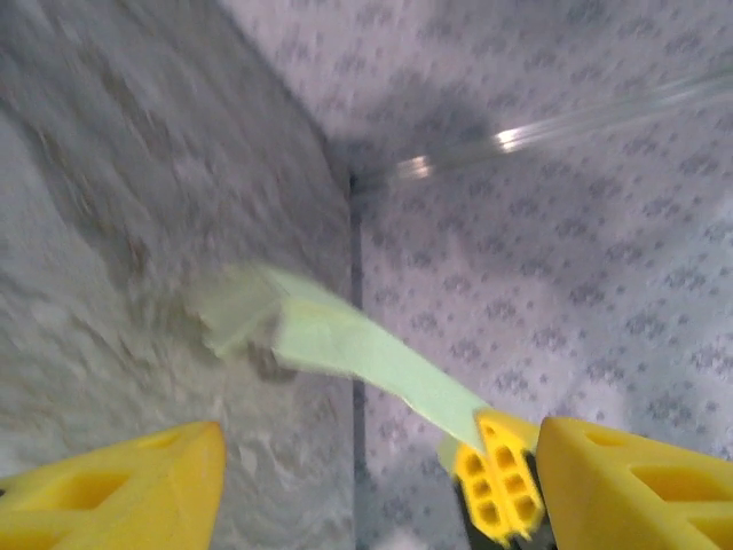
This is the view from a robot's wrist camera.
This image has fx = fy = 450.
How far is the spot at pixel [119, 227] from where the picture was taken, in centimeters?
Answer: roughly 36.0 centimeters
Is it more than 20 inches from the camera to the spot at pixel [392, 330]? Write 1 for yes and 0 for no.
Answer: 1
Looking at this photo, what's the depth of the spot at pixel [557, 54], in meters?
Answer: roughly 0.662 meters
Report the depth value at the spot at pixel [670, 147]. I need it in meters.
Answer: roughly 0.699 meters
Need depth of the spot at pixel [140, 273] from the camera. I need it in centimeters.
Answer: roughly 37.0 centimeters
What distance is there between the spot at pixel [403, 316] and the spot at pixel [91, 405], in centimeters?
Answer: roughly 54.0 centimeters
